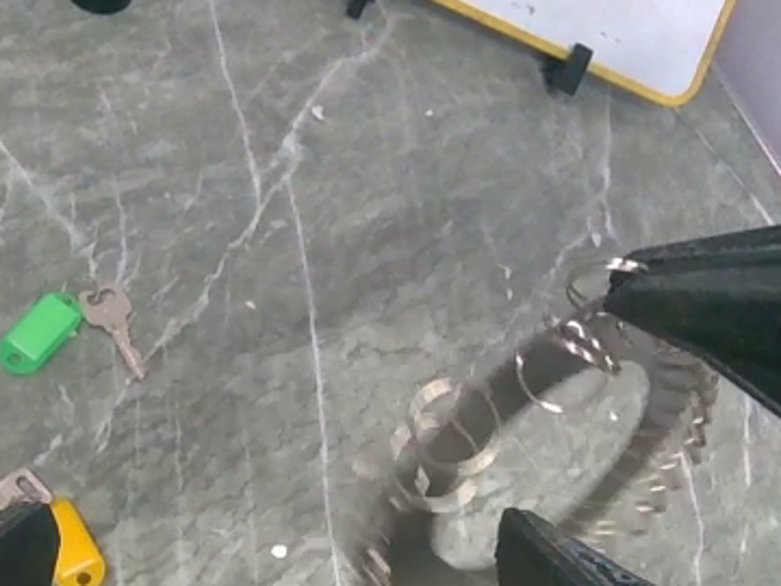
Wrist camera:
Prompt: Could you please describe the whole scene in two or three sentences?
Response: A black gripper is above a grey, marble-look surface, near a blurred dark band or loop with shiny metal rings on it. On the left are two keys, one with a green tag and the other with a yellow-orange tag. Part of a white board with a yellow edge and black clips is visible at the top right.

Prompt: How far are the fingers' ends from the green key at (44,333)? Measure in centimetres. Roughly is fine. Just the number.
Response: 29

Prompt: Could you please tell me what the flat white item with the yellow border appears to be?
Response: A small whiteboard

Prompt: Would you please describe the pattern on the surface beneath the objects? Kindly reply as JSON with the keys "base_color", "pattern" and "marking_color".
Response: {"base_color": "grey", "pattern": "marble-like veins", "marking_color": "white"}

